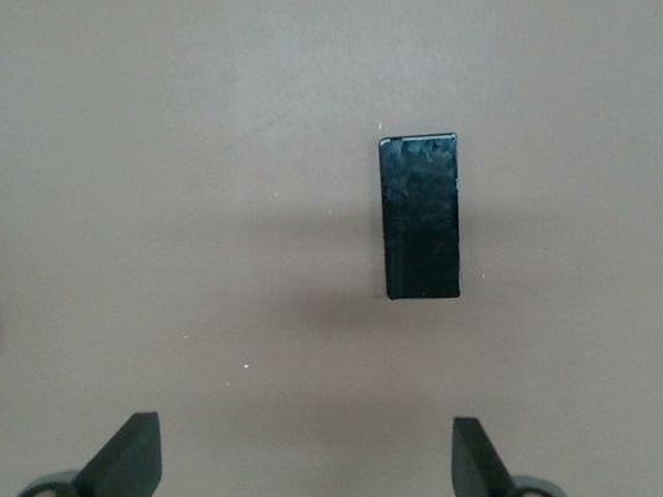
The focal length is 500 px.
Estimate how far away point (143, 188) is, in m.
0.480
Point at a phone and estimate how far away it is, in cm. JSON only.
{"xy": [419, 165], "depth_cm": 45.8}
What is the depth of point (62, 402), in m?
0.533
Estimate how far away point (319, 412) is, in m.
0.527
